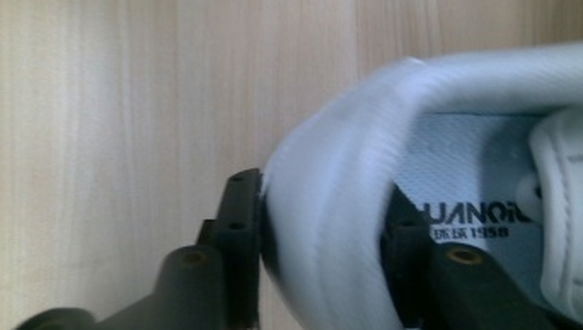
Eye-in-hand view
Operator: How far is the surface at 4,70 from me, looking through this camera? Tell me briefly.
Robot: Estimated at 16.5cm.
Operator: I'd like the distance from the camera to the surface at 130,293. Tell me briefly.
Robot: Estimated at 16.1cm.
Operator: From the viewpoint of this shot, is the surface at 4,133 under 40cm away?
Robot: yes
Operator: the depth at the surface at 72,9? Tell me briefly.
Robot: Approximately 16.7cm.
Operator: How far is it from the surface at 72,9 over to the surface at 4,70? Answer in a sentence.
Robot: The distance is about 4.3cm.
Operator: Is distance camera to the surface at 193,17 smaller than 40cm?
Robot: yes
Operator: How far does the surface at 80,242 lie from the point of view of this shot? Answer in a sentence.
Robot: The depth is 16.2cm.
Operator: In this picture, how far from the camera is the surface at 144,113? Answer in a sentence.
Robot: It's 16.5cm away.
